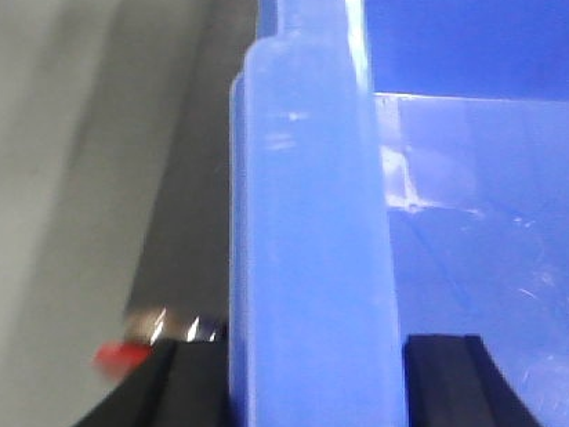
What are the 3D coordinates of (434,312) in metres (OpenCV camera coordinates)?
(0.061, 0.041, 0.284)

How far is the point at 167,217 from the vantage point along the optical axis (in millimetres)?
417

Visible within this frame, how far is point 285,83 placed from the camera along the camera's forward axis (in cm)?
10.7

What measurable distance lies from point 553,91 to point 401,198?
94mm

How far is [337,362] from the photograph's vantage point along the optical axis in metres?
0.089

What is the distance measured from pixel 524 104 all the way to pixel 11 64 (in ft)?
4.503

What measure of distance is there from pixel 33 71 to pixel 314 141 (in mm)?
1504

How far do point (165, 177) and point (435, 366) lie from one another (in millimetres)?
342

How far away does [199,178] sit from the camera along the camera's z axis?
400mm

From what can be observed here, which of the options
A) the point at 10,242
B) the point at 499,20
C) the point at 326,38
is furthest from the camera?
the point at 10,242

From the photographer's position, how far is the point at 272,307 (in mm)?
92

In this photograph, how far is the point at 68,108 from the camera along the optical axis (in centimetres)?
144.3

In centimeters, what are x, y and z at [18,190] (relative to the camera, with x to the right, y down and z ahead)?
(-51.1, -4.6, 134.7)

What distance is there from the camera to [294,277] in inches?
3.69

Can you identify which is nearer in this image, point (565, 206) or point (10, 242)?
point (565, 206)

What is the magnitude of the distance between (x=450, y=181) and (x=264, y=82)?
212 millimetres

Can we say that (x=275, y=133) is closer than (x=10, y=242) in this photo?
Yes

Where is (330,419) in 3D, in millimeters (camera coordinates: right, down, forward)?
(6, 26, 87)

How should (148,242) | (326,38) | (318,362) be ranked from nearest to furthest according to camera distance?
(318,362) < (326,38) < (148,242)

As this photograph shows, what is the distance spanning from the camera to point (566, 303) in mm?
291

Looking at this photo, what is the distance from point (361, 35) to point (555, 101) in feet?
0.801

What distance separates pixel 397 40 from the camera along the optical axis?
28.5cm

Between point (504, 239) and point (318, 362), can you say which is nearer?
point (318, 362)
